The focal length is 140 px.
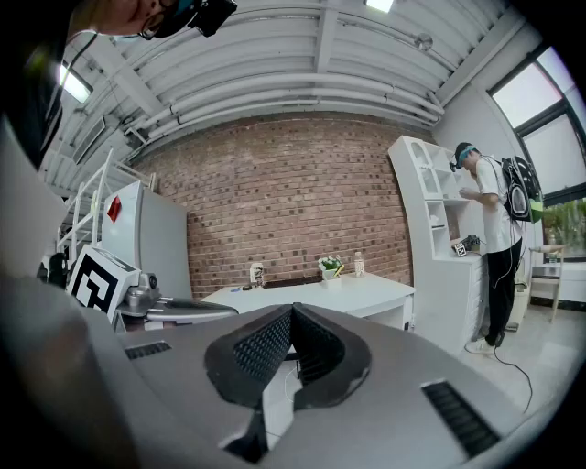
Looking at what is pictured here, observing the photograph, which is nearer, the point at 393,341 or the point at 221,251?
the point at 393,341

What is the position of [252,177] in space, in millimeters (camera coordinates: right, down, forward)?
(-380, -550, 1179)

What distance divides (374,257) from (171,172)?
2.296 m

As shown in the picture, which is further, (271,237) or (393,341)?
(271,237)

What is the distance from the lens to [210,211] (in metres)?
1.152

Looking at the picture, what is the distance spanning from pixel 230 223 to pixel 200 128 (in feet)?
4.295

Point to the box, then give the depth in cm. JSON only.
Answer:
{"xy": [329, 274], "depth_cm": 88.9}

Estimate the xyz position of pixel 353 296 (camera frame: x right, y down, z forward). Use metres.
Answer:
(0.299, 0.294, 0.631)

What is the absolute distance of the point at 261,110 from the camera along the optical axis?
3.993ft

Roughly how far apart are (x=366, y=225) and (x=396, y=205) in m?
0.433

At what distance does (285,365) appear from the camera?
2.792 ft

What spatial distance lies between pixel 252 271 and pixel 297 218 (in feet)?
1.834

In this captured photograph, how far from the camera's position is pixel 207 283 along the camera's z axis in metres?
1.108

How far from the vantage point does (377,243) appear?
1158mm

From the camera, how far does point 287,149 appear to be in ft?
3.952

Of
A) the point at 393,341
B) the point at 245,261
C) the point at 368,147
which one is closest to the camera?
the point at 393,341

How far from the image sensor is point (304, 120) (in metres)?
1.237

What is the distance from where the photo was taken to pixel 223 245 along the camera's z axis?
113.4 centimetres
